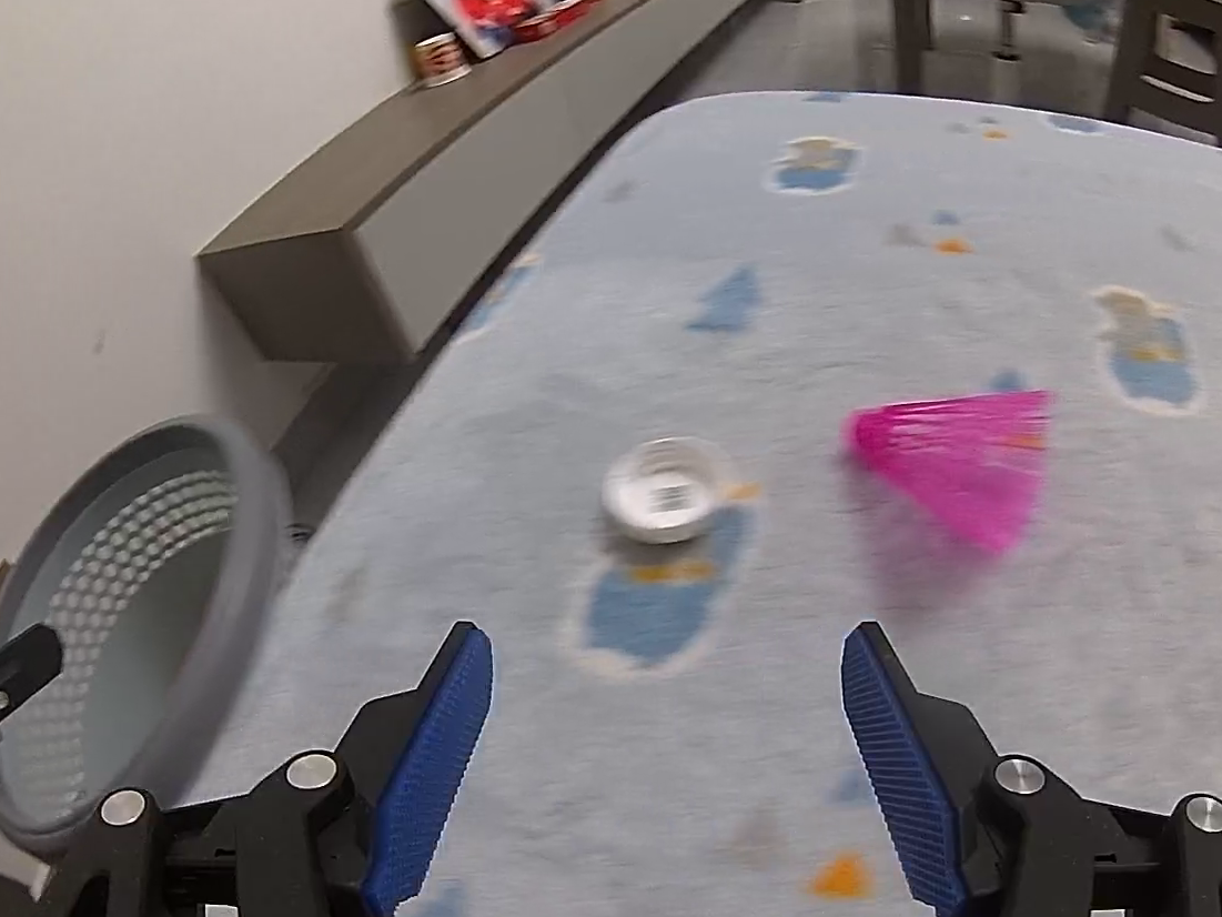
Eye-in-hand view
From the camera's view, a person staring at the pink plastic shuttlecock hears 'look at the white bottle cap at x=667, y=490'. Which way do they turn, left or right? left
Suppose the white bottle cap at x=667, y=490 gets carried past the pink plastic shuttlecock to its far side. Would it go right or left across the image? right
